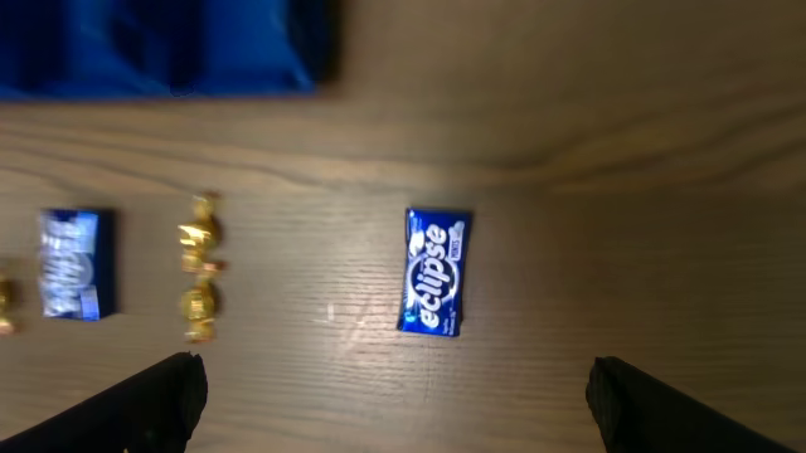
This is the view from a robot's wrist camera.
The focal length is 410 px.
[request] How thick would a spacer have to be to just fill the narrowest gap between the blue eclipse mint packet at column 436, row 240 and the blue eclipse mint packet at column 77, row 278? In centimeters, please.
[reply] 20.6 centimetres.
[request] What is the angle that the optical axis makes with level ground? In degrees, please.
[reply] 84 deg.
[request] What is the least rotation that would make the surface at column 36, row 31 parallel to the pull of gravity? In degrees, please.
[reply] 4 deg.
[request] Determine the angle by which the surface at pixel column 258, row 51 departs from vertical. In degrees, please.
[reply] 82 deg.
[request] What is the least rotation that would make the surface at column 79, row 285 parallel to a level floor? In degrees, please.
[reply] 11 deg.
